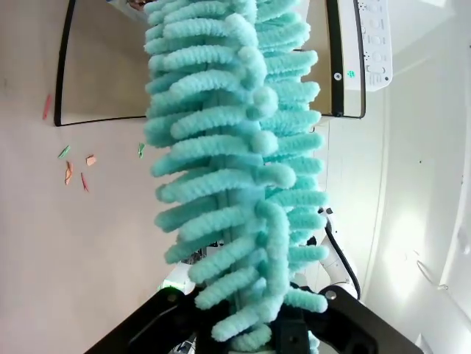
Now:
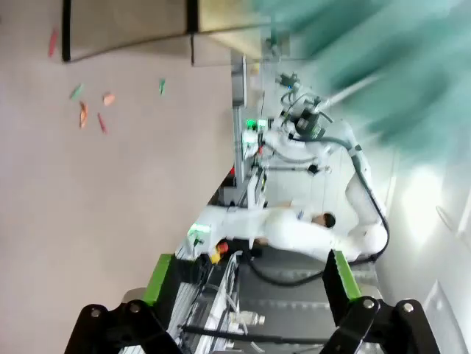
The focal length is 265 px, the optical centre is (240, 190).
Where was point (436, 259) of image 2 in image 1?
[418, 313]
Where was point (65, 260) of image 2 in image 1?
[43, 295]
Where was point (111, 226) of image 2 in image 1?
[86, 272]
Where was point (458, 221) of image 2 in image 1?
[439, 275]
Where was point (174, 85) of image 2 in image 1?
[154, 150]
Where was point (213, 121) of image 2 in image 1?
hidden
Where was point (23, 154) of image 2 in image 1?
[16, 200]
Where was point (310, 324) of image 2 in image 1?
out of view
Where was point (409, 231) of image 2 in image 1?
[391, 288]
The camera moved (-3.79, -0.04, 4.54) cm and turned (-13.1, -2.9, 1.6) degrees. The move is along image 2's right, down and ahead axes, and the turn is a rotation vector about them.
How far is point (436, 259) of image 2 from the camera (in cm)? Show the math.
Same point in image 1: (418, 313)
Lens distortion: too large to triangulate
Depth by eye ~ 160.1 cm
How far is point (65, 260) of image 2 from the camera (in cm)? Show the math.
Same point in image 1: (43, 295)
Lens distortion: too large to triangulate
Depth by eye ~ 25.0 cm
